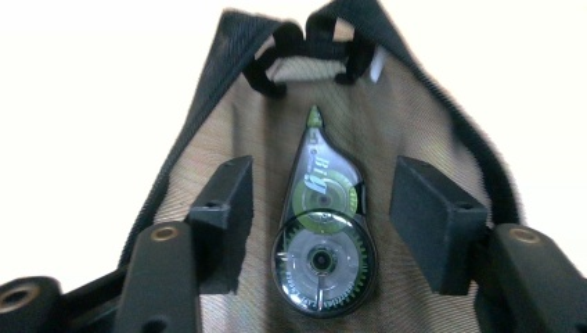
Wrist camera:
Operator: Please tell me whether the black-edged pouch at column 414, row 131 or the correction-tape dispenser at column 321, row 235 is farther from the camera.
Robot: black-edged pouch
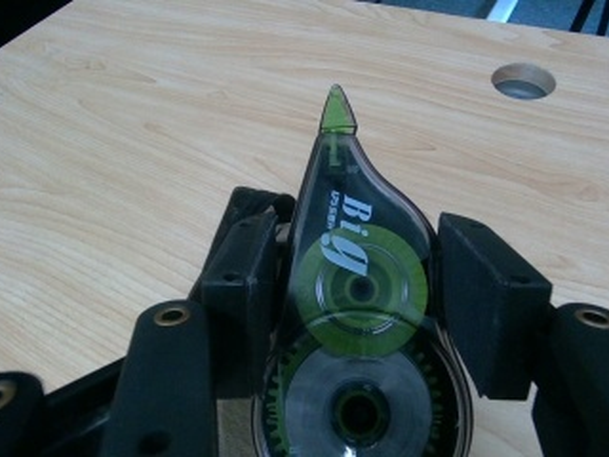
Operator: Please tell me whether the spot at column 320, row 238 or the spot at column 451, row 90 is farther from the camera.
Robot: spot at column 451, row 90
